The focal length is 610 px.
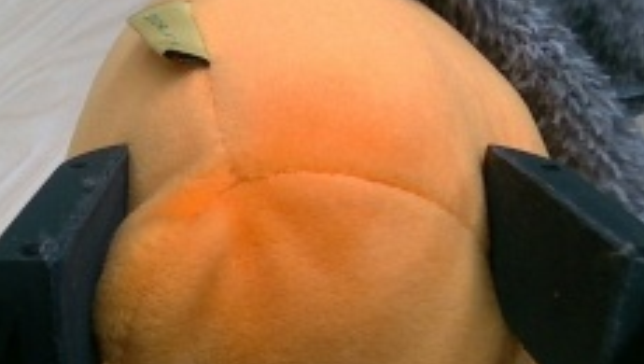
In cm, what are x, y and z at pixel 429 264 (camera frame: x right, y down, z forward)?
(1.4, 1.1, 8.4)

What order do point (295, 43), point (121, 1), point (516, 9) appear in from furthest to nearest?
1. point (121, 1)
2. point (516, 9)
3. point (295, 43)

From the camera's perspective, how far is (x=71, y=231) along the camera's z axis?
0.070 meters

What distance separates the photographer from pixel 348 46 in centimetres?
9.1

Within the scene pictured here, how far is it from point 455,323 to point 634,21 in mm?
116

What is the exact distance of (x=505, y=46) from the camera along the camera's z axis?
134 millimetres

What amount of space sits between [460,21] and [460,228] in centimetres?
6.1

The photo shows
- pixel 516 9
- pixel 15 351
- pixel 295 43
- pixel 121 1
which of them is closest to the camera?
pixel 15 351

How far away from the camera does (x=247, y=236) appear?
0.079 metres

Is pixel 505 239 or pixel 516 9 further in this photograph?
pixel 516 9

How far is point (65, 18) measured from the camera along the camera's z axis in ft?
0.889

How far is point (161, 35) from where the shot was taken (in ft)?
0.296

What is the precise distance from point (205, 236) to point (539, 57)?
0.292 ft

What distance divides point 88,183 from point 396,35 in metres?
0.050

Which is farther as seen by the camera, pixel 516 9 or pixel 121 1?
pixel 121 1

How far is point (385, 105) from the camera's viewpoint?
0.085m

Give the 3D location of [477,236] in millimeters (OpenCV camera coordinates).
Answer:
(22, 8, 92)

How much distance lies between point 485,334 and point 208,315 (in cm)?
4.0

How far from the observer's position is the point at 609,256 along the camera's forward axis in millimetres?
74

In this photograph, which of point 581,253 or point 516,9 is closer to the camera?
point 581,253

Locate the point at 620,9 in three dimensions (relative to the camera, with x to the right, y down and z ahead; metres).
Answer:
(0.076, -0.045, 0.164)

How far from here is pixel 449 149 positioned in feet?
0.293
